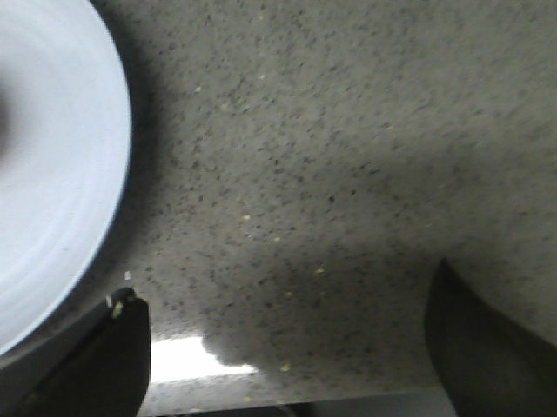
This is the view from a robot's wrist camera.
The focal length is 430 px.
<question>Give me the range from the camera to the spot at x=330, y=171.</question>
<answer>8.5 in</answer>
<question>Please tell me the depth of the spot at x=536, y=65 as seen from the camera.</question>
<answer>8.8 in</answer>
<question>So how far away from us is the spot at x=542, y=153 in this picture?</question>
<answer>8.4 in</answer>
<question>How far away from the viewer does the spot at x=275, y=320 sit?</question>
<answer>8.0 in</answer>
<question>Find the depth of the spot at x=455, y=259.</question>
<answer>8.1 in</answer>
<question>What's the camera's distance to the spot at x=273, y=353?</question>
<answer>7.8 in</answer>
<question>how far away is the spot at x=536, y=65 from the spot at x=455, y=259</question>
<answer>4.4 in</answer>
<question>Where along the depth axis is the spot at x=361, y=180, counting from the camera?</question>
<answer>8.4 in</answer>
